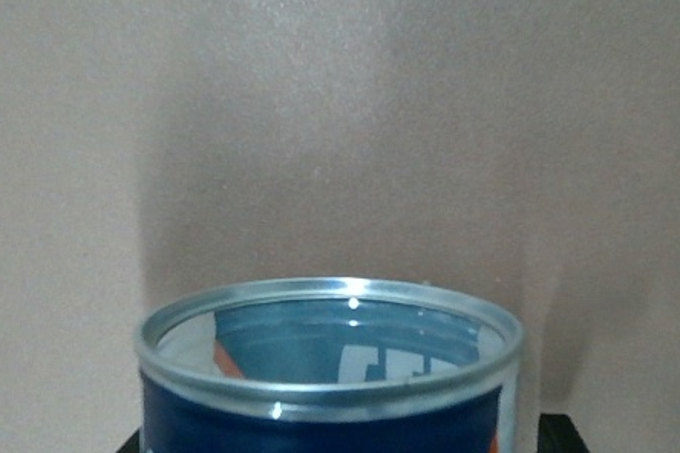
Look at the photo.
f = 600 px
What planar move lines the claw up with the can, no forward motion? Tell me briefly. Roughly 0.1 cm to the left and 3.7 cm up.
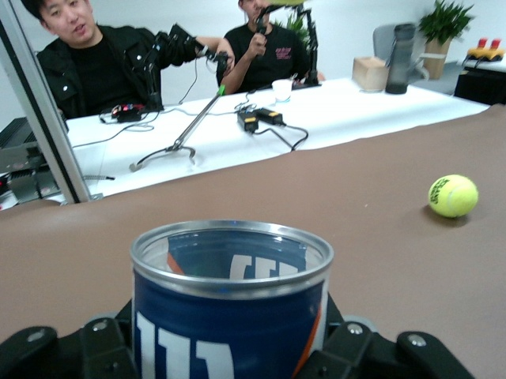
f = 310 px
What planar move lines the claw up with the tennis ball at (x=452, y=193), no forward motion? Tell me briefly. Roughly 31.2 cm to the right and 3.4 cm up.
